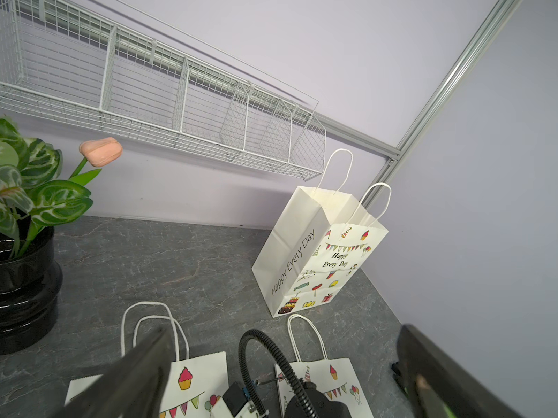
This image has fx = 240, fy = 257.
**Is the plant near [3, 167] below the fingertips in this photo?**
no

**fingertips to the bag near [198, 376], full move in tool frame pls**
left: 128 mm, down: 307 mm and forward: 156 mm

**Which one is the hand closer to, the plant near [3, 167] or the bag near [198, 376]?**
plant

